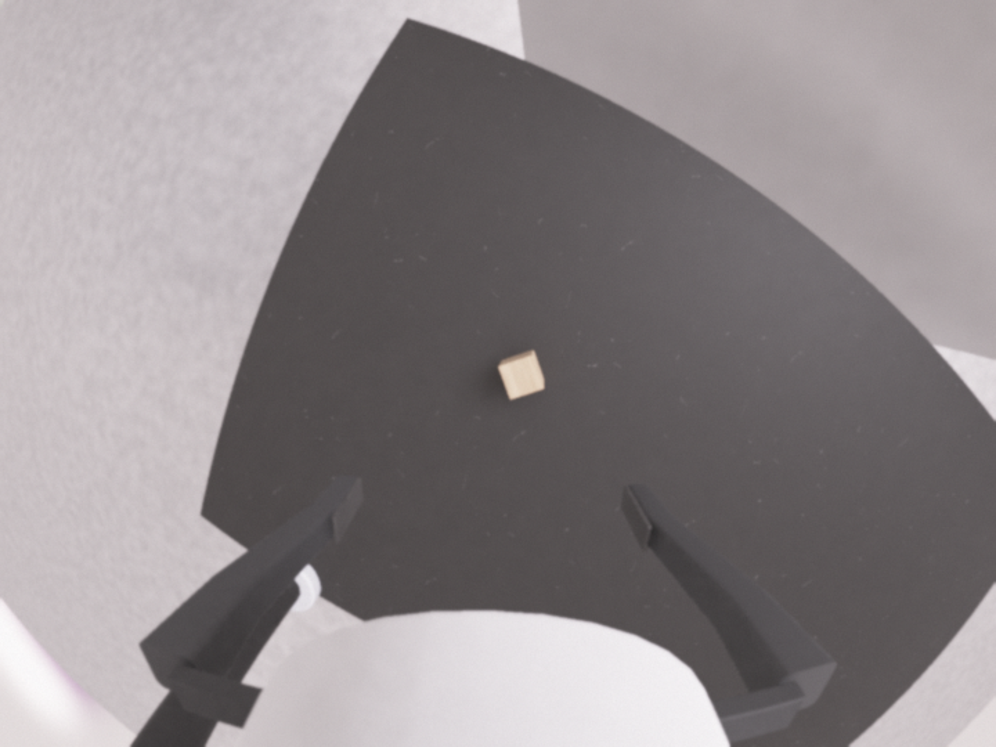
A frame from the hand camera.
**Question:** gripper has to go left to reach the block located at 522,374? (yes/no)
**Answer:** no

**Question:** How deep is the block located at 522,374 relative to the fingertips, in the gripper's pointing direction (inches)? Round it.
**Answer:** Projected onto the approach axis, the distance from the fingertips to the block located at 522,374 comes to 10 inches.

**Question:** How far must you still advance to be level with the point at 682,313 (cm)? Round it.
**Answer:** The forward distance from the fingertips along the gripper's pointing direction to the point at 682,313 is 27 centimeters.

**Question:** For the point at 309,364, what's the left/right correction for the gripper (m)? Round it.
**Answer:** Laterally, the point at 309,364 lies away from the gripper tips by 0.20 meters to the left.

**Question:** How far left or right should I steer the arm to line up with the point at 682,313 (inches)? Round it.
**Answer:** To line the gripper up with the point at 682,313, it needs to move 7 inches to the right.

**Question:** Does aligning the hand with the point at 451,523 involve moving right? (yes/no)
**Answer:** no

